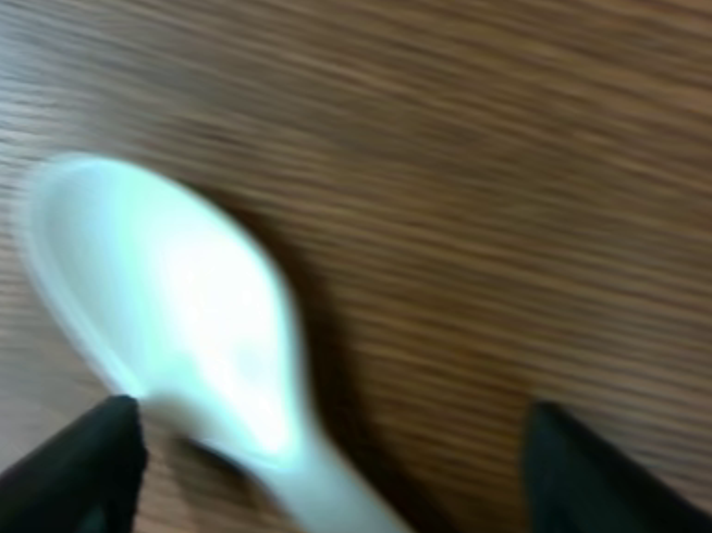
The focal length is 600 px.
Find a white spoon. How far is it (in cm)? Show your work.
Location: (161, 285)
Edges: (164, 417), (289, 292)
Span in pixels = √((289 - 164)² + (417 - 292)²) = 177 px
Real span ≈ 3.0 cm
Distance from the camera = focal length × real span / span in pixels = 600 × 3.0 / 177 = 10.2 cm
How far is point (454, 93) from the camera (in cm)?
10.2
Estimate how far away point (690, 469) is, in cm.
9.7
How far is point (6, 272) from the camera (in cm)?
10.8
